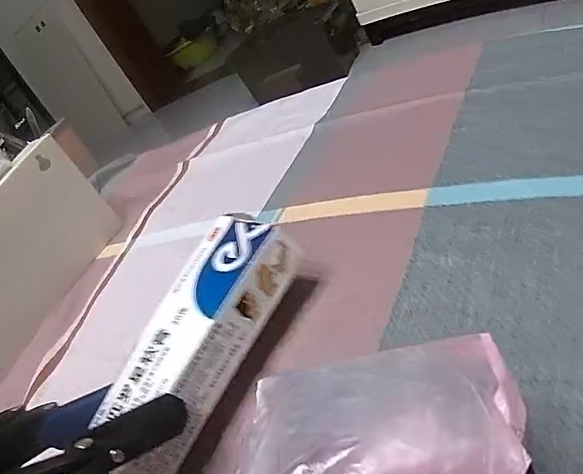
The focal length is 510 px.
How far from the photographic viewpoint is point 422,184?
28.0cm

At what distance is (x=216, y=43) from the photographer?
3137mm

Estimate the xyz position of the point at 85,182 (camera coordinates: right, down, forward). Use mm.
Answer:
(-195, -56, 454)

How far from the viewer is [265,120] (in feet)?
1.56

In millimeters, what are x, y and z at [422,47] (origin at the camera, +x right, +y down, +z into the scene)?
(405, -637, 1569)

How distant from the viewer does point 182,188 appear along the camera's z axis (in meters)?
0.46

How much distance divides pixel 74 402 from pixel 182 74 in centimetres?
312.0

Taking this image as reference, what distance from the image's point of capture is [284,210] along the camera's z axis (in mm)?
335

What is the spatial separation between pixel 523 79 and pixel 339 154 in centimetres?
13.8

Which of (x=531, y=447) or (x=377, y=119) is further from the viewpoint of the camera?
(x=377, y=119)

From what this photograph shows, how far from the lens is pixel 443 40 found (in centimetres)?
153.2

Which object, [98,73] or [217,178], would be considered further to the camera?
[98,73]

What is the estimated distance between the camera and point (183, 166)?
1.651 feet

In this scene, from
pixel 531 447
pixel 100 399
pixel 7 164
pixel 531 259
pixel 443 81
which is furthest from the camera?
pixel 7 164

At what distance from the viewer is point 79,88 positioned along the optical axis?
286.2 centimetres

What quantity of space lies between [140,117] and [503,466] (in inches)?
122.06

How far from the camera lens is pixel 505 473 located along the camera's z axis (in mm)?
82

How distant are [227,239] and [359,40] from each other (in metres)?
1.73

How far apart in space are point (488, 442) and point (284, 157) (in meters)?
0.33

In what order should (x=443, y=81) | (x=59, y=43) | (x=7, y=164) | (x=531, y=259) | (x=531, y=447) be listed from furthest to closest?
(x=59, y=43), (x=7, y=164), (x=443, y=81), (x=531, y=259), (x=531, y=447)

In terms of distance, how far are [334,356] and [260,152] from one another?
9.56 inches

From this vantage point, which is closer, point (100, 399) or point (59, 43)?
point (100, 399)

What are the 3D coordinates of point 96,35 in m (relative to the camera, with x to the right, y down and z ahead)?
(-1.121, -1.135, 2.549)
